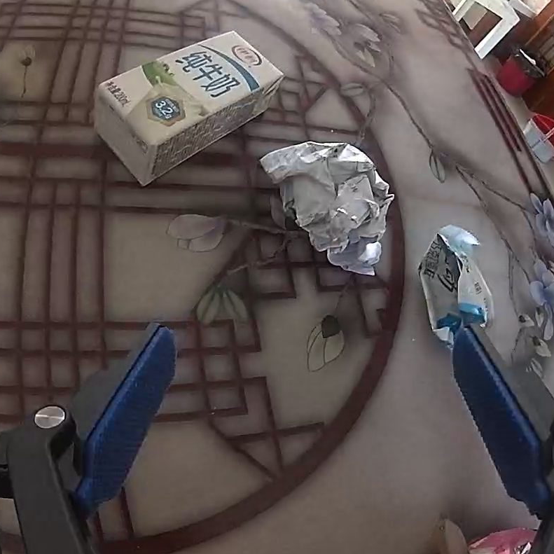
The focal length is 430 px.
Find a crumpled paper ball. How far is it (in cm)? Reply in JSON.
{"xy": [334, 204], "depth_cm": 22.6}
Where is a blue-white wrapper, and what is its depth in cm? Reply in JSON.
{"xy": [453, 284], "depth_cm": 25.2}
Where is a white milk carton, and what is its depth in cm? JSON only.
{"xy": [187, 102], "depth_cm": 22.1}
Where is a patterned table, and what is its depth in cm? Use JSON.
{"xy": [36, 281], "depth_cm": 17.8}
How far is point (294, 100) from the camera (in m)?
0.316
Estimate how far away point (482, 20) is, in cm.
225.6
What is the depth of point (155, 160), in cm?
21.2
